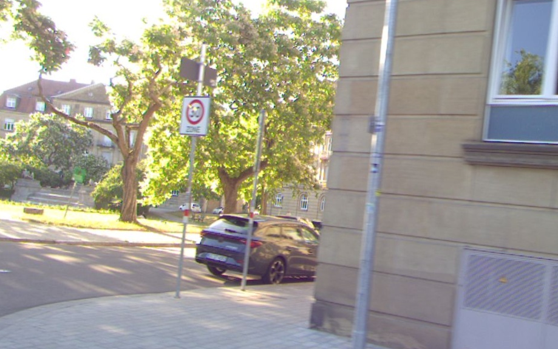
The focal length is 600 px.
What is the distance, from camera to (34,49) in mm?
24956

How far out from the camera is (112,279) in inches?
450

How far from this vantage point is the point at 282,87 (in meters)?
34.9

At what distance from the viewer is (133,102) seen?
2494 centimetres

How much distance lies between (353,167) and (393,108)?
33.4 inches

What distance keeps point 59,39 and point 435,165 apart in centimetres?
2195

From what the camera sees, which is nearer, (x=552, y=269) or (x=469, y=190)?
(x=552, y=269)

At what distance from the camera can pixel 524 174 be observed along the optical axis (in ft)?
19.7

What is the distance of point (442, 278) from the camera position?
6.44 m

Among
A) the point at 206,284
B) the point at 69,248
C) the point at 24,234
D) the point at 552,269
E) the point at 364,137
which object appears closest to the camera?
the point at 552,269

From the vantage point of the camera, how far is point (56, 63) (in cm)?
2503

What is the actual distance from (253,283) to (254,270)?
2.92 ft

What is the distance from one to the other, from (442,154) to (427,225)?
2.59 ft

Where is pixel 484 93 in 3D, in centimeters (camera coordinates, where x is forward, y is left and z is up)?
(644, -227, 86)

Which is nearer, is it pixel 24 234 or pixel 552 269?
pixel 552 269

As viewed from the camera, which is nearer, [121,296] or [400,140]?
[400,140]

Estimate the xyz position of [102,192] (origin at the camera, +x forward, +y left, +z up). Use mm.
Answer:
(69882, 19088, -2072)

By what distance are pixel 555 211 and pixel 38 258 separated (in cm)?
1051

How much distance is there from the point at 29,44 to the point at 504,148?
22.5m

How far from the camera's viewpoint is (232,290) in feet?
36.6

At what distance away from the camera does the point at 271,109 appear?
1348 inches

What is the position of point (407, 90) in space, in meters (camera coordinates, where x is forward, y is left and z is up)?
(6.98, -1.51, 0.95)

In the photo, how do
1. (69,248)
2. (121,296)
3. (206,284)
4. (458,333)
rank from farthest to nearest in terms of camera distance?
(69,248) → (206,284) → (121,296) → (458,333)
